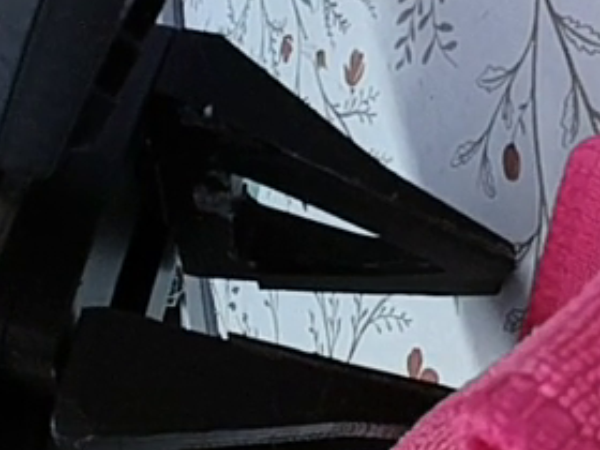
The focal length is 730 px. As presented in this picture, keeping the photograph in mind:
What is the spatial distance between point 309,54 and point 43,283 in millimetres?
163

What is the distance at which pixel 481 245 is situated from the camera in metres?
0.141

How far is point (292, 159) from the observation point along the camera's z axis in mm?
130

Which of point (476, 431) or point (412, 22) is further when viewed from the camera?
point (412, 22)

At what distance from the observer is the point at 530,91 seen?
147 millimetres

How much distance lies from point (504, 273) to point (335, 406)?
0.173ft

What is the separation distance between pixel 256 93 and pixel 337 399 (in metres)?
0.056

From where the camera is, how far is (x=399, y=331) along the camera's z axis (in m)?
0.189

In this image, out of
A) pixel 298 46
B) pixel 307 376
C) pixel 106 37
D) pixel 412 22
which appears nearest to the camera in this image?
pixel 106 37

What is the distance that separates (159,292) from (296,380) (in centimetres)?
6.1

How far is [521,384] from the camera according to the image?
69mm

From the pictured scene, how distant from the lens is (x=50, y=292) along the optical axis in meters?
0.105

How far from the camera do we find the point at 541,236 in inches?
5.63

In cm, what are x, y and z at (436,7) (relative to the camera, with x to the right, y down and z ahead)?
(3.5, -5.6, 18.0)

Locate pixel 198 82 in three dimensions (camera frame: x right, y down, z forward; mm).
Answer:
(-18, -25, 129)

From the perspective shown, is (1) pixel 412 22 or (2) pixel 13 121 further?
(1) pixel 412 22

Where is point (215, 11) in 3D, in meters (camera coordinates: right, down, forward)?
(-0.044, -0.106, 0.354)

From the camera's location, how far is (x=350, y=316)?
8.40 inches

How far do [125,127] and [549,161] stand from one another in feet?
0.271

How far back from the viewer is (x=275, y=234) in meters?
0.168

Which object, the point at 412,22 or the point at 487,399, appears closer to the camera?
the point at 487,399

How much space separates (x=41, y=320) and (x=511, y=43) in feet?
0.369

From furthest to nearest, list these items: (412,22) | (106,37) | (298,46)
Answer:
(298,46) → (412,22) → (106,37)
